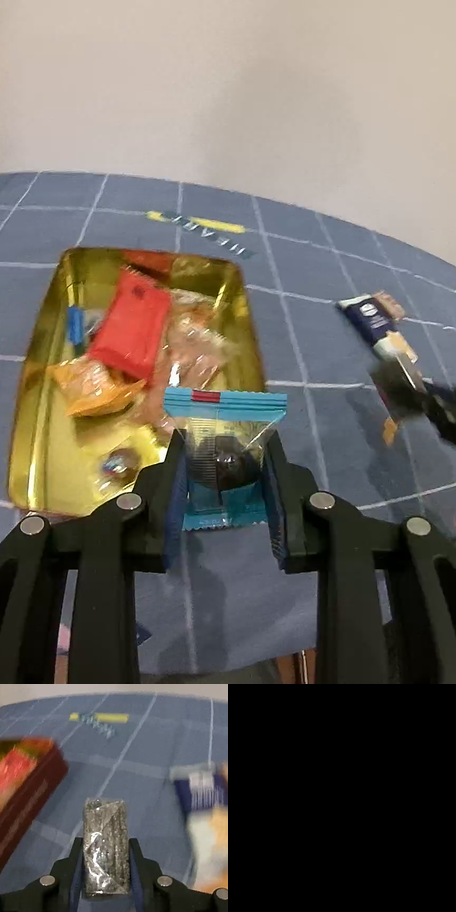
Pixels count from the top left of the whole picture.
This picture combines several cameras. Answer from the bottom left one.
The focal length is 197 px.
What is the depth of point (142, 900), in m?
0.072
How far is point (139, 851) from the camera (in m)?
0.104
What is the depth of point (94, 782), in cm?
25.6
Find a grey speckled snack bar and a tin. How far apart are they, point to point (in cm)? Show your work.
Grey speckled snack bar: at (105, 845), depth ≈ 10.9 cm
Tin: at (13, 820), depth ≈ 20.8 cm
Gap across the image ≈ 10.6 cm
Depth gap = 20.8 − 10.9 = 9.9 cm
Straight-line distance = √(gap across the image² + depth gap²) = √(10.6² + 9.9²) = 14.5 cm
